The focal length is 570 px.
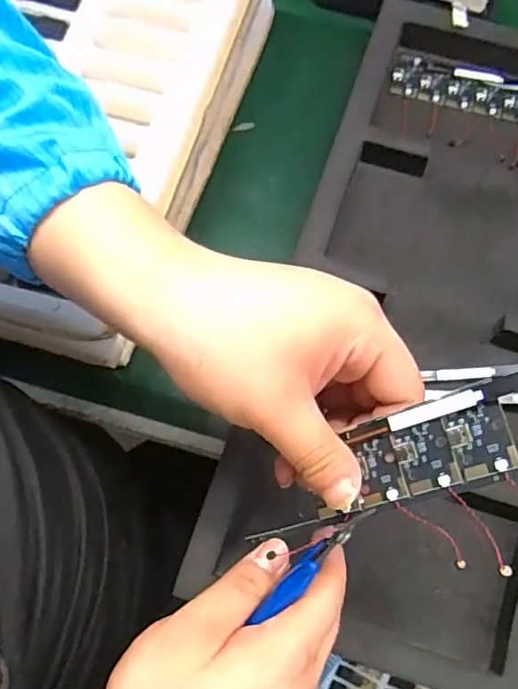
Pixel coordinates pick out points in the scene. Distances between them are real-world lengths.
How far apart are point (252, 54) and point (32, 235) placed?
1.116 feet

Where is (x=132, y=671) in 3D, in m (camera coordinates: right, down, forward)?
(-0.053, 0.136, 0.215)

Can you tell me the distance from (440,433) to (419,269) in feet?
0.725

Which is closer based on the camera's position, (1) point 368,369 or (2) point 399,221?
(1) point 368,369

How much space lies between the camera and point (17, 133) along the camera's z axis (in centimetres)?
23.3

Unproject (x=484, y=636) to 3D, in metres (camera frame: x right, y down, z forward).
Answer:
(0.144, 0.186, 0.337)

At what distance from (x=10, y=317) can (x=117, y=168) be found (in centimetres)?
15.1

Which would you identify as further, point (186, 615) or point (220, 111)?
point (220, 111)

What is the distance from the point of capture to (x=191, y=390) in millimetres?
235

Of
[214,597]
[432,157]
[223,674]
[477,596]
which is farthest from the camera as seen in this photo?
[432,157]

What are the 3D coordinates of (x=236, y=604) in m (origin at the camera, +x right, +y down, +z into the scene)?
(-0.010, 0.116, 0.235)

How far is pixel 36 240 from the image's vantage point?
0.791 feet

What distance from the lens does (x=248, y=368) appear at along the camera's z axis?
0.741ft

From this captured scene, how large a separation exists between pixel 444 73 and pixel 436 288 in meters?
0.195

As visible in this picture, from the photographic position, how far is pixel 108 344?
35.3cm

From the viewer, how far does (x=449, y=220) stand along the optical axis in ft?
1.467

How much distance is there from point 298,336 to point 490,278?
0.807ft

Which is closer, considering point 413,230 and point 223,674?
point 223,674

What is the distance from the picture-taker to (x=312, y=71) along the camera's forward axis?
52.6 cm

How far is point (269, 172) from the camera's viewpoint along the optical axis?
0.475 meters

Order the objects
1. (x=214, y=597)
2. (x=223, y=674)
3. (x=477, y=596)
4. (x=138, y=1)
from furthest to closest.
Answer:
1. (x=138, y=1)
2. (x=477, y=596)
3. (x=214, y=597)
4. (x=223, y=674)

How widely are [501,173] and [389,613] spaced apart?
34.3 cm

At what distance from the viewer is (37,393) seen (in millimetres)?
409
